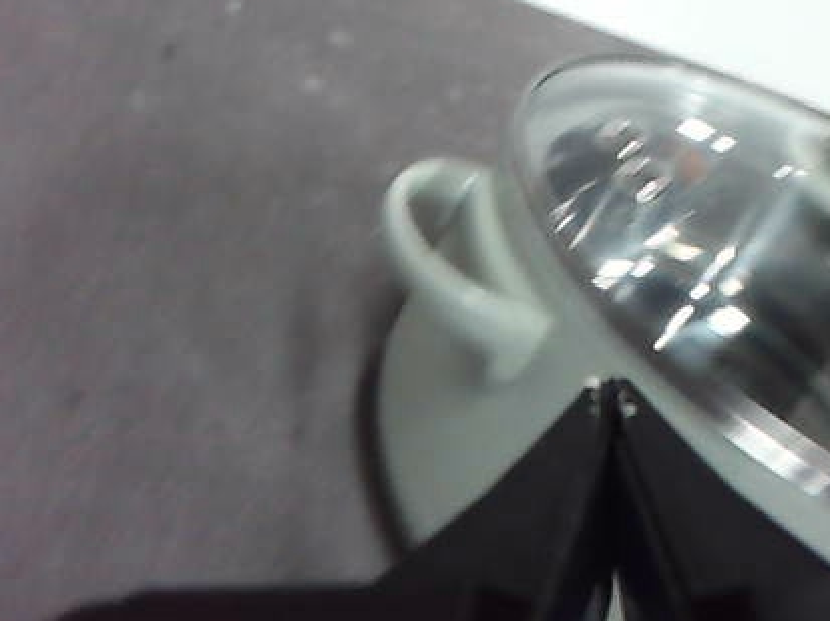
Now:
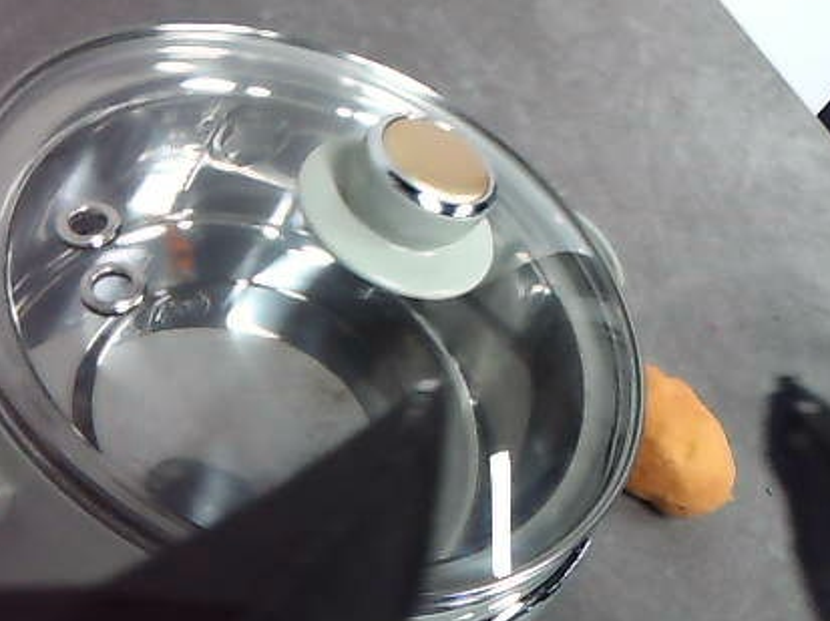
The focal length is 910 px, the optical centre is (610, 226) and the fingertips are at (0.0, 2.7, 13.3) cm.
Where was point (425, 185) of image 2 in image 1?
out of view
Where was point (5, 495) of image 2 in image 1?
[537, 325]
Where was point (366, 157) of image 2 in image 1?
out of view
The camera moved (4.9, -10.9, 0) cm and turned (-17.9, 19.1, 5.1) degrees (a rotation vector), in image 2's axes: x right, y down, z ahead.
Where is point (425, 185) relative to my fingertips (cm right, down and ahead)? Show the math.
Same point in image 1: out of view, so can't triangulate
Estimated depth ≈ 28.0 cm
Right of the camera = (x - centre x) * depth / focal length = (425 - 610) * 28.0 / 910 = -5.7 cm
Down from the camera = (y - centre y) * depth / focal length = (185 - 226) * 28.0 / 910 = -1.3 cm
Offset = (right, down, depth) - fingertips = (-5.7, -1.3, 28.0) - (0.0, 2.7, 13.3) = (-5.7, -4.0, 14.7) cm
Between the fingers? no
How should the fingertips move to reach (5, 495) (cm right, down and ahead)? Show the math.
Same point in image 1: (537, 325)
Lens distortion: small
With the camera's turn undone = (537, 325) rotated by (17.9, -19.1, -5.1) degrees = (202, 53)
Parallax in y = 53 - 495 = -442 px
Pixels from centre = 53 - 226 = -173 px
Depth = (focal length * move down - pixels from centre * move ahead) / parallax = (910 * (-10.9) - (-173) * 0) / (-442) = (-9919 - 0) / (-442) = -9919 / (-442) = 22.4 cm
Right of the camera = (x - centre x) * depth / focal length = (5 - 610) * 22.4 / 910 = -14.9 cm
Down from the camera = (y - centre y) * depth / focal length = (495 - 226) * 22.4 / 910 = 6.6 cm
Offset = (right, down, depth) - fingertips = (-14.9, 6.6, 22.4) - (0.0, 2.7, 13.3) = (-14.9, 3.9, 9.1) cm
Between the fingers? no
